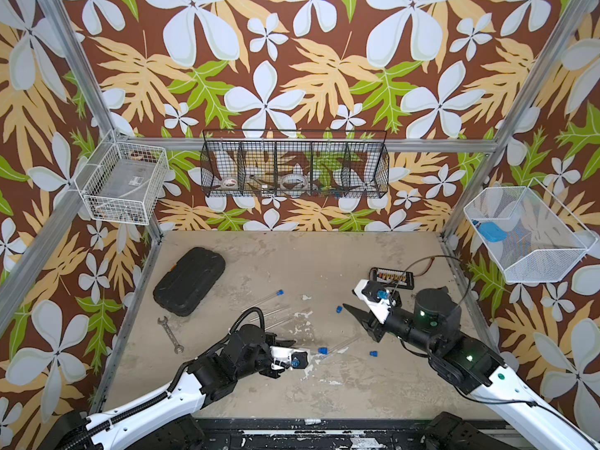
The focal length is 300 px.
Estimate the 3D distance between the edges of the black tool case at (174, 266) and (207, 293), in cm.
15.8
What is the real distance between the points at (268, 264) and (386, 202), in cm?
50.6
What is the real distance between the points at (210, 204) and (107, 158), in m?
0.38
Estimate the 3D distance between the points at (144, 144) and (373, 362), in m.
0.96
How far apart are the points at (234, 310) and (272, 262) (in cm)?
24.7
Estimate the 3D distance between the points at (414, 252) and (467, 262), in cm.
18.7
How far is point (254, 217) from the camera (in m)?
1.21
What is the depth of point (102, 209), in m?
0.79
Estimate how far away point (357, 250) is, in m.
1.20
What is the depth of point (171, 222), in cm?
122.8
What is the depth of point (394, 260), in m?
1.15
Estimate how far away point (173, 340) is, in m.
0.94
